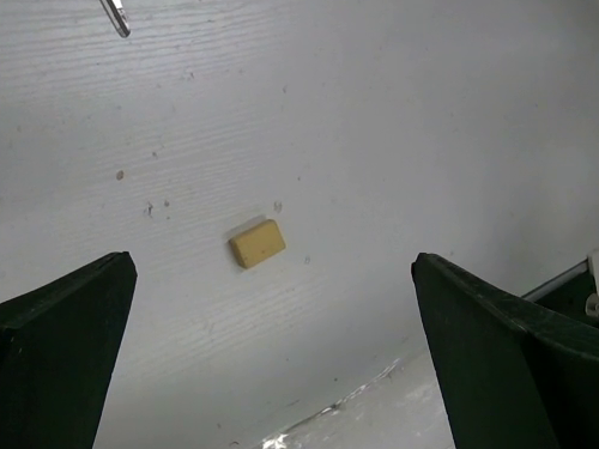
Looking through the camera, the eraser seen at <258, 243> is about 315mm away.
In camera coordinates, the spot at <114, 338> has a depth of 135mm.
The estimated depth of the spot at <416, 240> from the camera is 401mm.
In this photo, of the spot at <303, 350> and the spot at <204, 20>, the more distant one is the spot at <303, 350>.
The vector from the spot at <416, 240> to the eraser seen at <258, 243> has a length of 153mm.
Between the spot at <151, 163> and the spot at <71, 346>, the nearer to the camera turns out to be the spot at <71, 346>.
The spot at <546, 228> lies at roughly 491mm from the camera.
